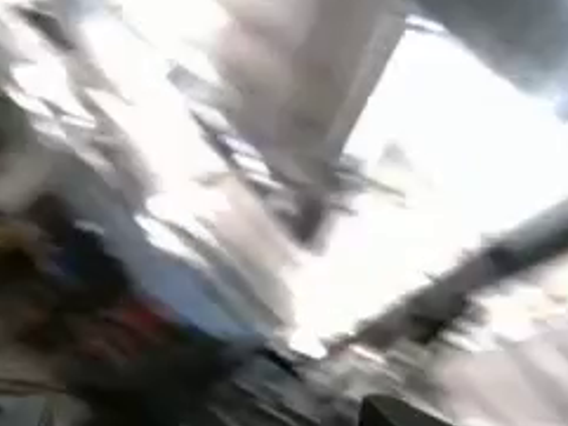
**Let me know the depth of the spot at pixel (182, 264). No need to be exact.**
roughly 486 cm

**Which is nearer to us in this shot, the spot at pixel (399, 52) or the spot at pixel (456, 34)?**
the spot at pixel (456, 34)

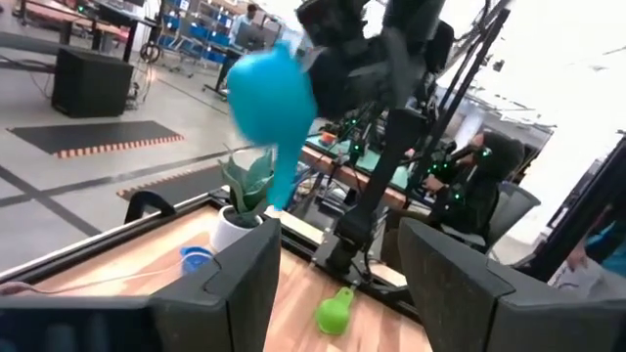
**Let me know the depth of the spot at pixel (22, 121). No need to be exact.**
roughly 250 cm

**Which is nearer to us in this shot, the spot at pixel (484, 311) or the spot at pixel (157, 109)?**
the spot at pixel (484, 311)

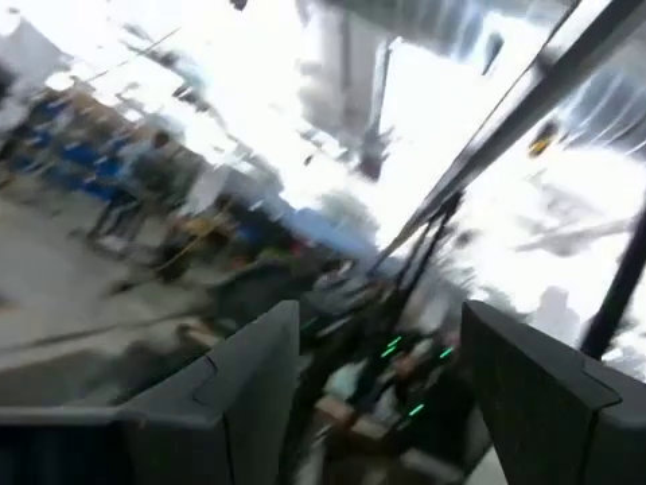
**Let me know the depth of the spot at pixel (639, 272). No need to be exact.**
roughly 67 cm

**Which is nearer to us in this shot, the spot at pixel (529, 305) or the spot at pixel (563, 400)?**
the spot at pixel (563, 400)

